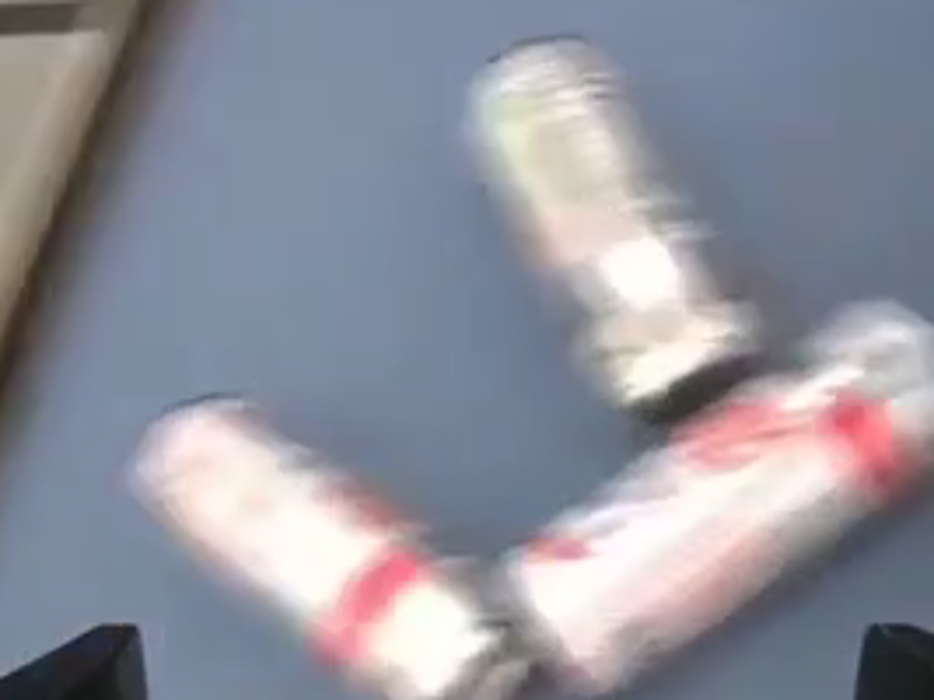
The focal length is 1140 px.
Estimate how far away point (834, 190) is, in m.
0.43
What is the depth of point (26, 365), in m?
0.54
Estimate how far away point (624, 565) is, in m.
0.35
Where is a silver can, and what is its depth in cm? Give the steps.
Pixel: (788, 463)
Edge pixels: (692, 422), (792, 565)
Span in pixels = sqrt((792 - 692)^2 + (565 - 422)^2) = 174 px
Physical span: about 5.4 cm
Distance from the camera = focal length * physical span / span in pixels = 1140 * 5.4 / 174 = 35.4 cm
